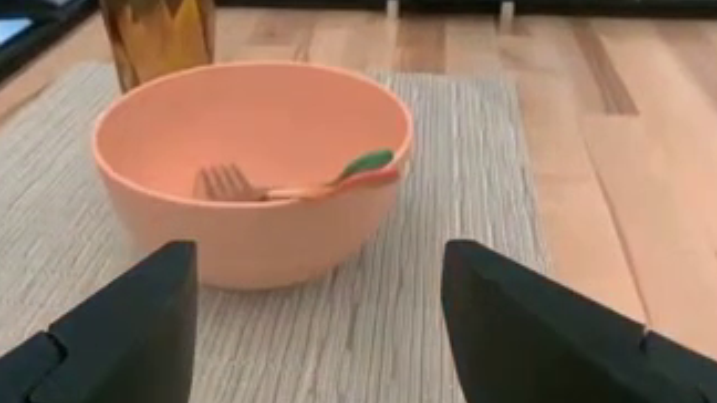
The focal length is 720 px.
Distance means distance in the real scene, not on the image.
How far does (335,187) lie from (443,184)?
166 mm

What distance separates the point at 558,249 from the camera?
38.3 centimetres

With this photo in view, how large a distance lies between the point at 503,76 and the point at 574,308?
508mm

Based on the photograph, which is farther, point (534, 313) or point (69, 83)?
point (69, 83)

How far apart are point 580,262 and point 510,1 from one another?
37.4cm

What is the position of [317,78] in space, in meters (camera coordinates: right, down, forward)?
(-0.023, -0.066, 0.384)

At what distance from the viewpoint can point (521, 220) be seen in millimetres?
403

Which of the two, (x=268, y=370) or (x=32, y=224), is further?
(x=32, y=224)

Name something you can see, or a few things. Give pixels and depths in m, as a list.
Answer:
- bowl (253, 169): 0.392 m

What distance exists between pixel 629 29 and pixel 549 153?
261mm

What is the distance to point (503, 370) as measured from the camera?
0.296 ft

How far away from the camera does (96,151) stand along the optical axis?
0.30 meters

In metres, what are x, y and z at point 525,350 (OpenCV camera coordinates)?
(0.018, 0.017, 0.085)

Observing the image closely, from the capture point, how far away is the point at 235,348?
1.018ft

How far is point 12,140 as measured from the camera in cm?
46.7

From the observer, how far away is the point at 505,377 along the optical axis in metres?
0.09

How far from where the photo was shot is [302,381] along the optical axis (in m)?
0.30

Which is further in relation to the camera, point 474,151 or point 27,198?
point 474,151
